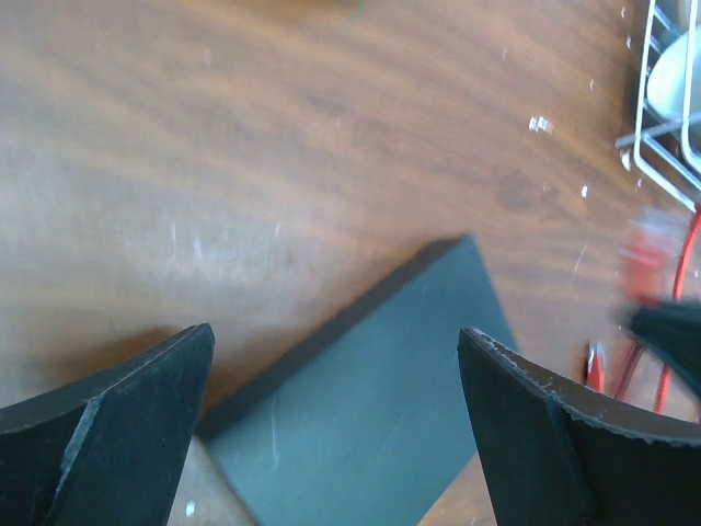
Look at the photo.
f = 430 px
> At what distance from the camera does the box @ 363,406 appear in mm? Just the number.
180
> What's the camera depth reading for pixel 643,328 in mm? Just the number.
200
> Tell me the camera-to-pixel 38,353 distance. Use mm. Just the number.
141
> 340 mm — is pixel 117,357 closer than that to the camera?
Yes.
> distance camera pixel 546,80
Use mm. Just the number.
309
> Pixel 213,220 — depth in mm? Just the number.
174
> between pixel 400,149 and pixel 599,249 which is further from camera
pixel 599,249
